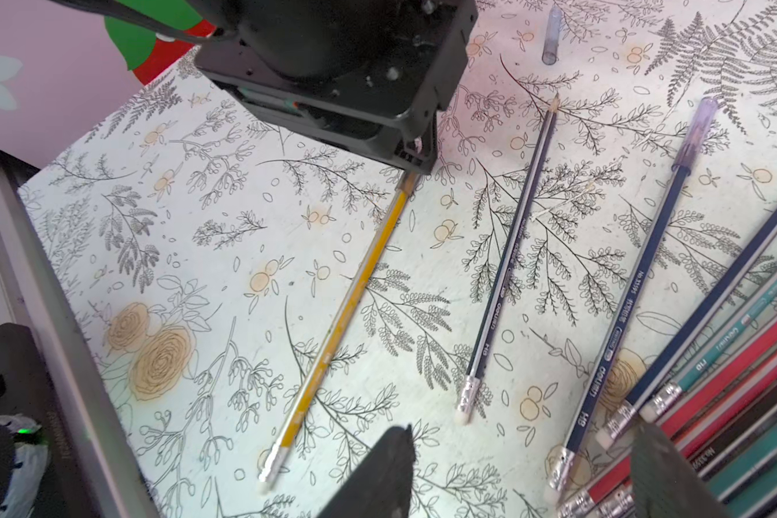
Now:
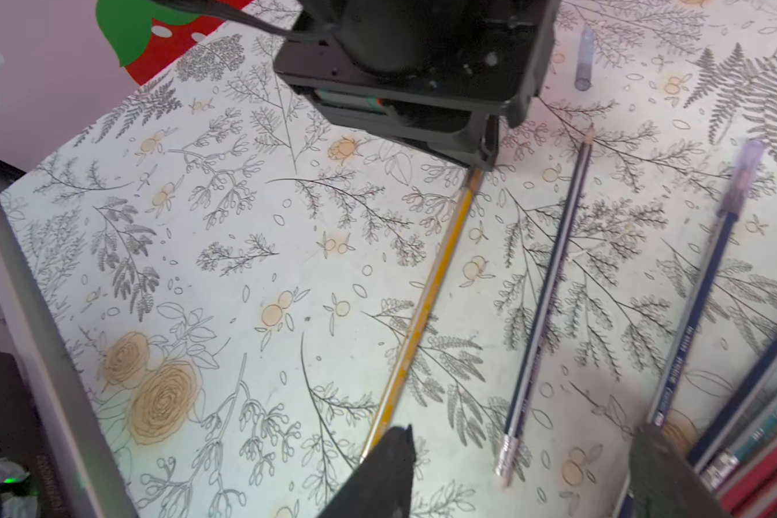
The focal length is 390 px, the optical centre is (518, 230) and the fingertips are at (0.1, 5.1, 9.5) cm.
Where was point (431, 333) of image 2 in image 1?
[404, 291]
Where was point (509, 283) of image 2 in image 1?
[476, 243]
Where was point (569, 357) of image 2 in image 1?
[530, 306]
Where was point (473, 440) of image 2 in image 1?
[439, 384]
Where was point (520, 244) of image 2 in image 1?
[487, 207]
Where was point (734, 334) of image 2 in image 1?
[684, 278]
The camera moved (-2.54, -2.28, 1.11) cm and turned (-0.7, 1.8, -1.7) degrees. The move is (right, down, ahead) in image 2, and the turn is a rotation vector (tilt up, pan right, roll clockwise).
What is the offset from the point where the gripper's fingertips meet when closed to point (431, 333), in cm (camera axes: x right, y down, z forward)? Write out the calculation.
In image 1: (404, 291)
Lens distortion: small
Without the rotation = (404, 291) rotated by (0.7, -1.8, 1.7) degrees = (389, 283)
Shift in y = 283 - 333 = -50 px
Pixels from centre = 283 - 230 = 53 px
Depth = (focal length * move down - pixels from centre * move ahead) / shift = (390 * (-2.28) - 53 * 1.11) / (-50) = (-889.2 - 58.83) / (-50) = -948.03 / (-50) = 19.0 cm
Right of the camera: about -4.2 cm
Down from the camera: about 4.7 cm
Offset = (right, down, depth) - fingertips = (-4.2, 4.7, 19.0) - (0.1, 5.1, 9.5) = (-4.3, -0.4, 9.5) cm
Between the fingers? no
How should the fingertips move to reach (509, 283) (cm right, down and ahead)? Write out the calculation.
In image 1: (476, 243)
Lens distortion: small
Without the rotation = (476, 243) rotated by (0.7, -1.8, 1.7) degrees = (463, 237)
Shift in x = 463 - 509 = -46 px
Pixels from centre = 463 - 518 = -55 px
Depth = (focal length * move right - pixels from centre * move ahead) / shift = (390 * (-2.54) - (-55) * 1.11) / (-46) = (-990.6 - (-61.05)) / (-46) = -929.55 / (-46) = 20.2 cm
Right of the camera = (x - centre x) * depth / focal length = (509 - 518) * 20.2 / 390 = -0.5 cm
Down from the camera = (y - centre y) * depth / focal length = (283 - 230) * 20.2 / 390 = 2.7 cm
Offset = (right, down, depth) - fingertips = (-0.5, 2.7, 20.2) - (0.1, 5.1, 9.5) = (-0.6, -2.4, 10.7) cm
Between the fingers? no
